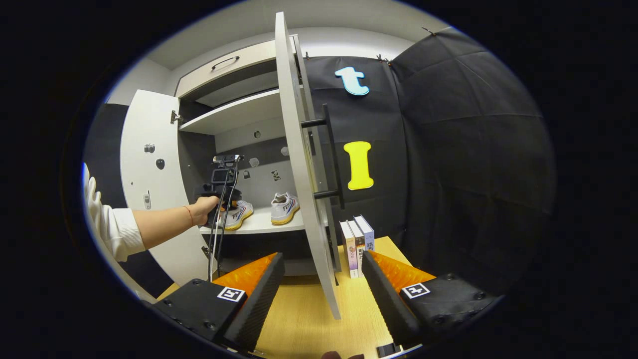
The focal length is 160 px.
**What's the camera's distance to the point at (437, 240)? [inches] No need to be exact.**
Approx. 28 in.

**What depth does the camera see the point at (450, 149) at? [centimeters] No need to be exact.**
Approx. 58 cm.

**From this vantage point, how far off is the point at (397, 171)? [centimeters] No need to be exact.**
Approx. 98 cm.

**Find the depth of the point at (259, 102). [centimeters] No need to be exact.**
Approx. 45 cm.

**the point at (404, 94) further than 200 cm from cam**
No.

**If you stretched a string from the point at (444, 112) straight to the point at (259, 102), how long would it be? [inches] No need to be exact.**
Approx. 33 in.

